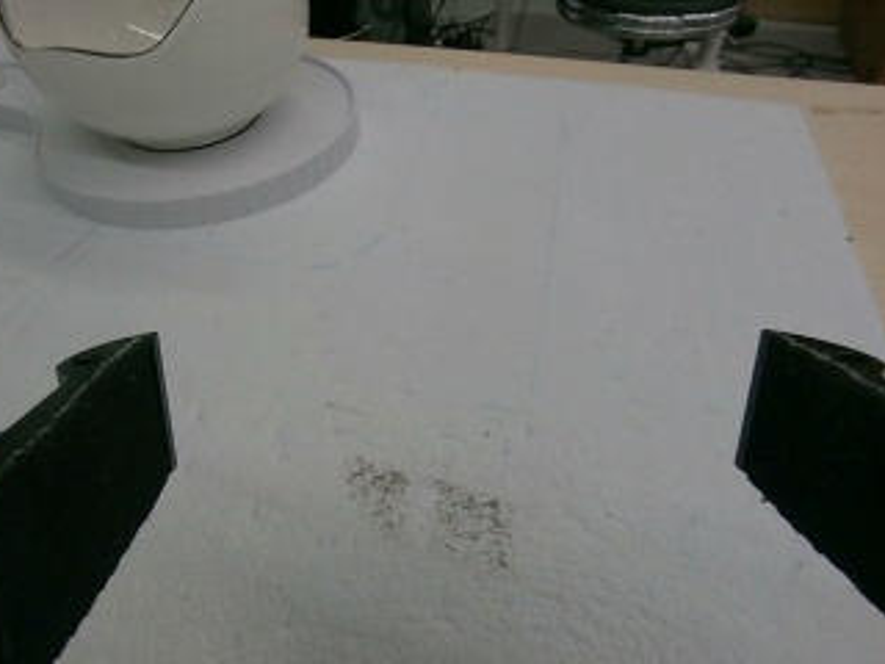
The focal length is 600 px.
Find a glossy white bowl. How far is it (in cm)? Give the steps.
Position in the image: (164, 73)
Edges: (26, 74), (289, 74)
Size in pixels = 289 - 26 = 263 px
Actual size ≈ 11.1 cm
Distance = focal length · actual size / size in pixels = 600 · 11.1 / 263 = 25.3 cm
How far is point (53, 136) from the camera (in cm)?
30.6
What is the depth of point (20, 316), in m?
0.237
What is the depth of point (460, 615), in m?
0.156
